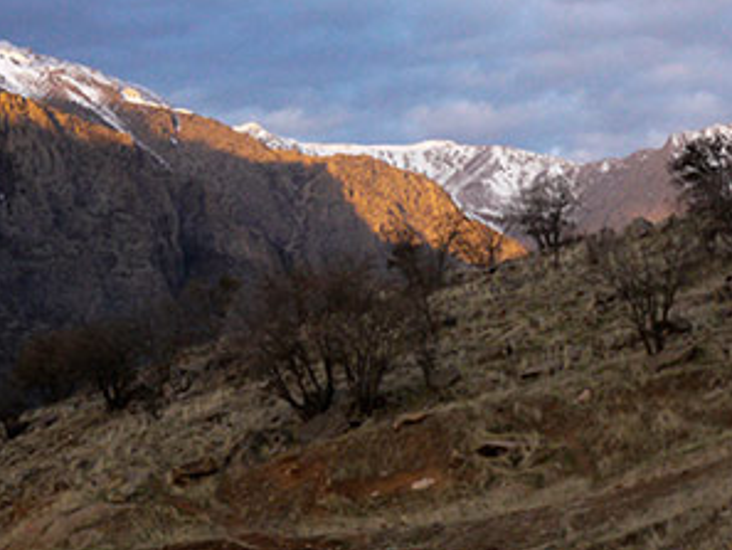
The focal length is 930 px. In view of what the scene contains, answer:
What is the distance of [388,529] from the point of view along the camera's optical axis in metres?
22.5

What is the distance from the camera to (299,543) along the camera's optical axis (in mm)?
22492

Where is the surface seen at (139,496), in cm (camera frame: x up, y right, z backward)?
(-732, -747, -2966)

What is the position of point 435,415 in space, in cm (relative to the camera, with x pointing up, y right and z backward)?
(-416, 197, -2705)

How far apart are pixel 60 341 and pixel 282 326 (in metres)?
35.9

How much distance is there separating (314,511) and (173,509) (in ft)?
16.2

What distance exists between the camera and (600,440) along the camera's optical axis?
24518mm

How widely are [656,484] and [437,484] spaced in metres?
7.21

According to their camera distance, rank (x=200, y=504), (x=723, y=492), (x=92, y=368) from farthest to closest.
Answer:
(x=92, y=368)
(x=200, y=504)
(x=723, y=492)

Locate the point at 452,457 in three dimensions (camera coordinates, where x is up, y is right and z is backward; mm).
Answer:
(-5059, 2330, -25400)

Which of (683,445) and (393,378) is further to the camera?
(393,378)

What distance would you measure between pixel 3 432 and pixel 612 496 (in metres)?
46.7

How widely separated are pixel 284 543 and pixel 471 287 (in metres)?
36.4

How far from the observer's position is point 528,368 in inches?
1270

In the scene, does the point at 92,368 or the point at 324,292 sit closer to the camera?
the point at 324,292

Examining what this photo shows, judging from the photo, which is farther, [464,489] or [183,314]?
[183,314]

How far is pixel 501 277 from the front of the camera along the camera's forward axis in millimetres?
59587

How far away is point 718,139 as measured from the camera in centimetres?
6015

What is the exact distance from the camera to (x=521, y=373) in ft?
105

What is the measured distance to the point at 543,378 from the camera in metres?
30.4

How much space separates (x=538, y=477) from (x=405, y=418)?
4894 mm

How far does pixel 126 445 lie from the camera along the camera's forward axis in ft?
126

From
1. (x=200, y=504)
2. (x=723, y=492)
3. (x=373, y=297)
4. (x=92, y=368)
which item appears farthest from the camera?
(x=92, y=368)
